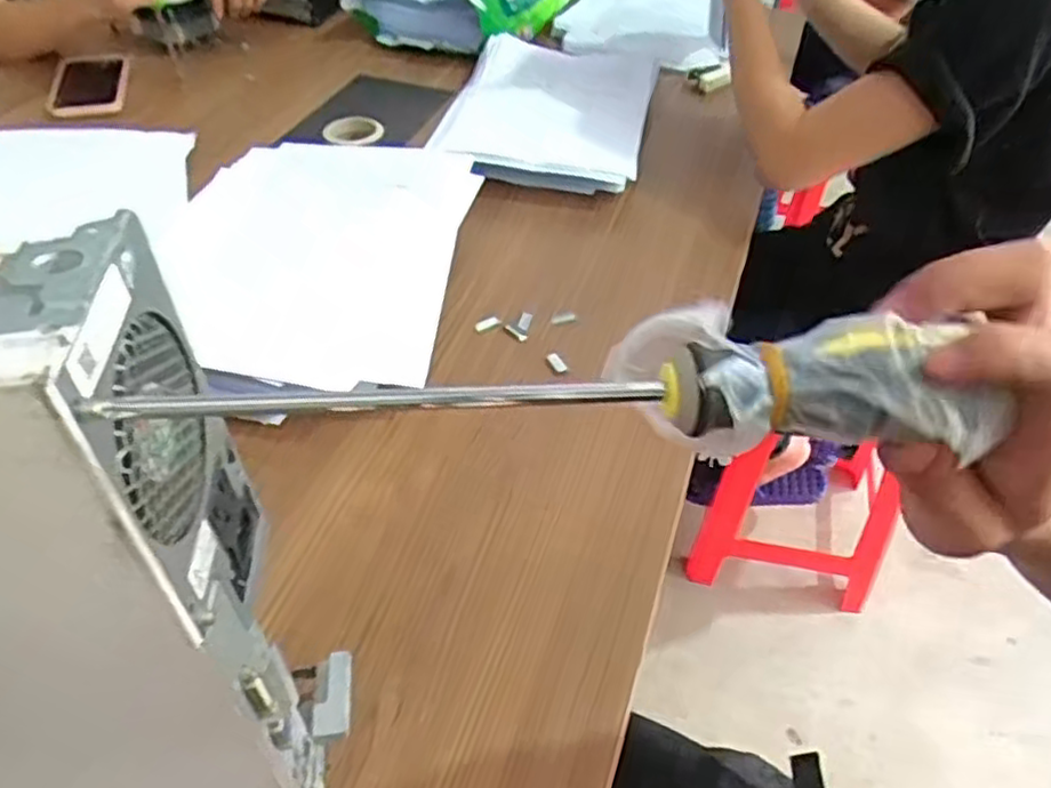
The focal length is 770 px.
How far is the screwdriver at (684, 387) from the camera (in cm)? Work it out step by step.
Opposite edges: (80, 404), (997, 445)
Real size across the view ~ 26.0 cm
Size in pixels = sqrt((997 - 80)**2 + (445 - 404)**2) = 918 px
Distance from the camera = focal length * real size / size in pixels = 770 * 26.0 / 918 = 21.8 cm
